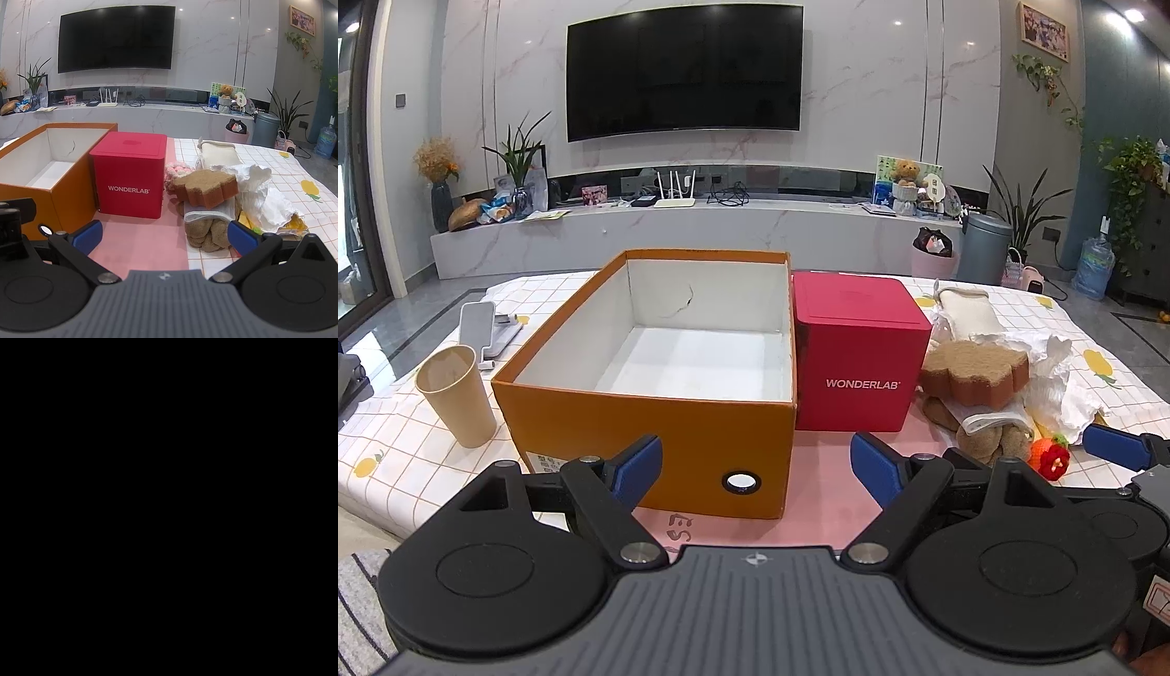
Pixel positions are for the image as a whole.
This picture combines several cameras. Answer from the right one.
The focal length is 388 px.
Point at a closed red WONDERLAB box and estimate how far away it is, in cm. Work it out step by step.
Position in the image: (858, 358)
Edges: (795, 351), (926, 353)
Size in the image = sqrt((926 - 795)^2 + (353 - 351)^2) = 131 px
Real size ≈ 10.8 cm
Depth = focal length * real size / size in the image = 388 * 10.8 / 131 = 32.0 cm
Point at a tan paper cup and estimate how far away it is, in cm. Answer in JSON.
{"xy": [458, 397], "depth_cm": 27.3}
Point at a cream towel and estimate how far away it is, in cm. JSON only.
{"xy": [967, 312], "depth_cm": 42.7}
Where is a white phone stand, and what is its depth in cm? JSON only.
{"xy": [483, 329], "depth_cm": 41.0}
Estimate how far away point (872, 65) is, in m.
1.492
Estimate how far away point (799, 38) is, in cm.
136.7
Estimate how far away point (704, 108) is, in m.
1.556
